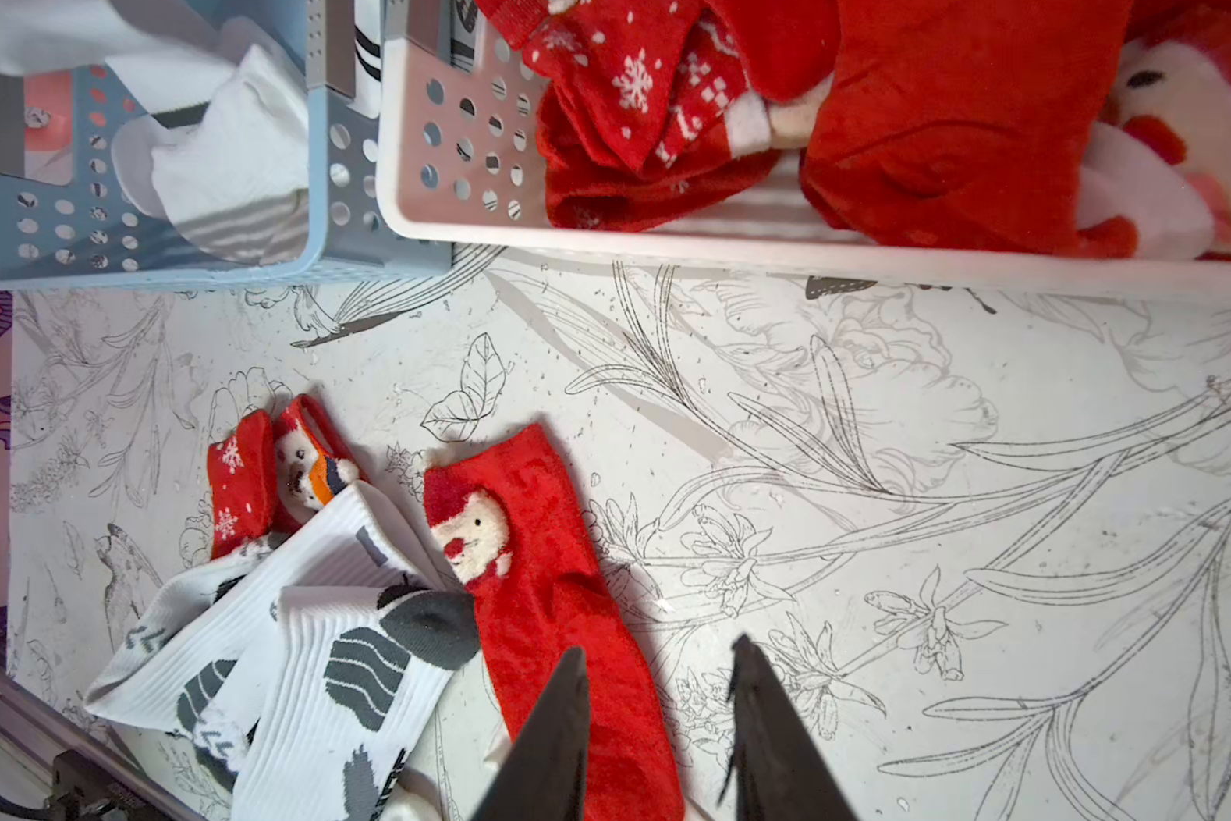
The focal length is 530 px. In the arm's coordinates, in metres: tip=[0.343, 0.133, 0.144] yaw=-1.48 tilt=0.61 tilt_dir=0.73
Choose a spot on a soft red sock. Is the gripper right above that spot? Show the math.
Soft red sock: at (572, 616)
Going straight down, the gripper lands at: (787, 514)
Error right in the picture ≈ -0.095 m
Error up in the picture ≈ -0.051 m
Picture right, in the arm's axes = (cos(yaw), sin(yaw)) = (cos(-1.48), sin(-1.48)) = (0.091, -0.996)
Picture up, in the arm's axes = (-sin(yaw), cos(yaw)) = (0.996, 0.091)
Move = error right × picture right + error up × picture up = -0.095 × (0.091, -0.996) + (-0.051) × (0.996, 0.091) = (-0.059, 0.090) m
New position = tip + move = (0.343, 0.133) + (-0.059, 0.090) = (0.284, 0.223) m
Length of the move = √((-0.059)² + 0.090²) = 0.108 m
Lined up (within 0.02 m)? 0.108 ≥ 0.02, so no
